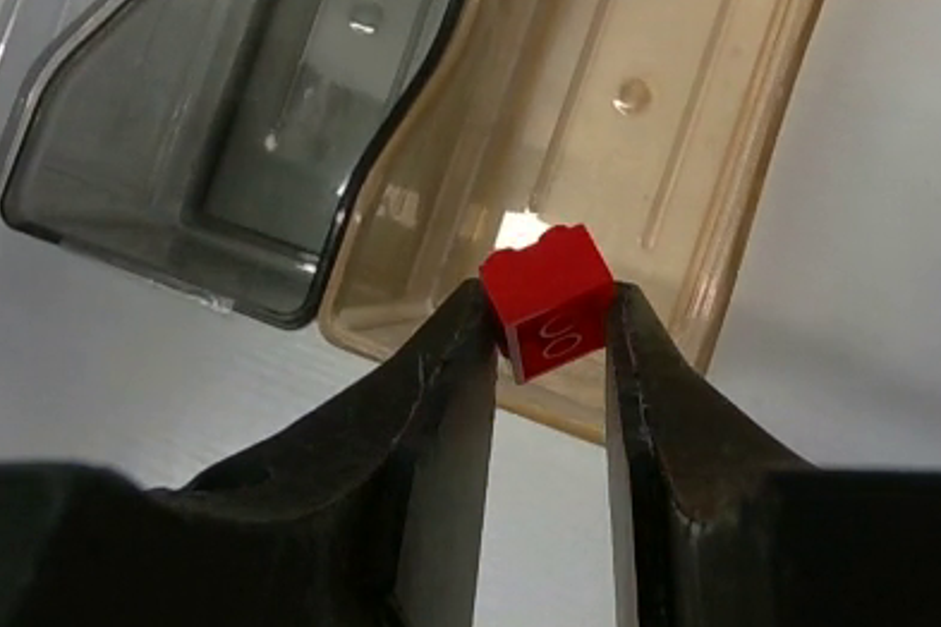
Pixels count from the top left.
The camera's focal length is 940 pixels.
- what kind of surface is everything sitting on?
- A plain, smooth, light grey or white surface.
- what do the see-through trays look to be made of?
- Transparent tinted plastic
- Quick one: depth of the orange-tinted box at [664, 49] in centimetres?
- About 25.8cm.
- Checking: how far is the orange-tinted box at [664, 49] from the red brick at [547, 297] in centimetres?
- About 13.8cm apart.
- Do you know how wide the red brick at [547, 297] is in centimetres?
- The red brick at [547, 297]: about 1.7cm.
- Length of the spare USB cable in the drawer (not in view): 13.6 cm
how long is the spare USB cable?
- 13.6 cm
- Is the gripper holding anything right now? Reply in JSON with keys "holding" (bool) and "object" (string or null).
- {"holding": true, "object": "red brick"}
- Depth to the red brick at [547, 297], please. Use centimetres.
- Approximately 13.4cm.
